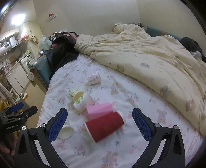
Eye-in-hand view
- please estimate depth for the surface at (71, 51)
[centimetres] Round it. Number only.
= 99
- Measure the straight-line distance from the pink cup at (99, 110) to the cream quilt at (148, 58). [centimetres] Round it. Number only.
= 43
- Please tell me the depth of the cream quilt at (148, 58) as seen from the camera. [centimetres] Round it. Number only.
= 42
